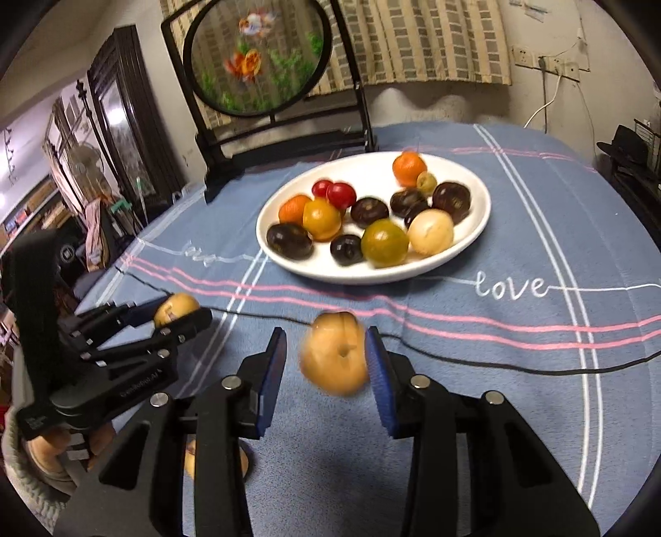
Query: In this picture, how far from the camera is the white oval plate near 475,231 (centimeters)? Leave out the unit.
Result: 17
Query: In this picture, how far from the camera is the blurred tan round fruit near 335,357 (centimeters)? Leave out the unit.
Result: 13
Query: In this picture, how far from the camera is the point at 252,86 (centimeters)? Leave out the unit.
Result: 37
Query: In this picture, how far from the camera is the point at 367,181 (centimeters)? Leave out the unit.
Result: 34
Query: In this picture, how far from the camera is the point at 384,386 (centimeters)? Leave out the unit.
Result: 8
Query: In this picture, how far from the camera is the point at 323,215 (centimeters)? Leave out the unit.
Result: 24
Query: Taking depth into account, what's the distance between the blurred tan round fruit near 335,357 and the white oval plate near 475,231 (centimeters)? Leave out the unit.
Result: 14
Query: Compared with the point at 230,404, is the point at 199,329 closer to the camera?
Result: No.
